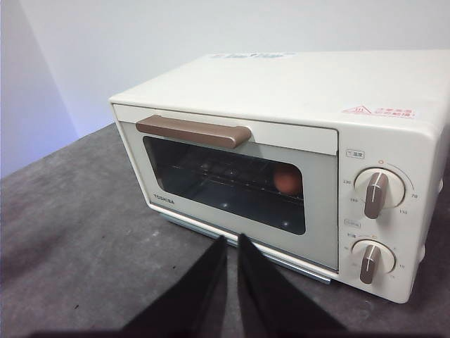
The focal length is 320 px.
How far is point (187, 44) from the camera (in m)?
0.787
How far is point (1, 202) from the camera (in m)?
0.641
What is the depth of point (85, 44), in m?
0.887
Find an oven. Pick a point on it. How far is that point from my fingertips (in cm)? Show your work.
Where the fingertips would meet: at (233, 244), depth ≈ 12.3 cm
Oven: at (281, 91), depth ≈ 31.8 cm
Forward = object depth - fingertip depth = 31.8 - 12.3 = 19.5 cm
Right of the fingertips ≈ 5.0 cm
Down from the fingertips ≈ -10.7 cm
Straight-line distance = sqrt(forward^2 + right^2 + down^2) = sqrt(19.5^2 + 5.0^2 + (-10.7)^2) = 22.8 cm
